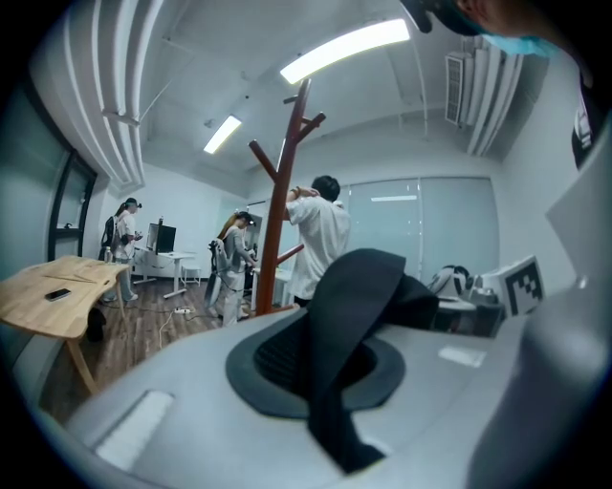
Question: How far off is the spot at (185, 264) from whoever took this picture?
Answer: 303.0 cm

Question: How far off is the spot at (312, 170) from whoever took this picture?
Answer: 302.9 cm

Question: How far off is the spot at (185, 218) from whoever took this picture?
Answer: 300.2 cm

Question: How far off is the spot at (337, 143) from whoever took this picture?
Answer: 271.9 cm

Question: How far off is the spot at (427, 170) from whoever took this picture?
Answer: 171.4 cm

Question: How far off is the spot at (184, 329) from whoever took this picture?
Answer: 139.6 cm

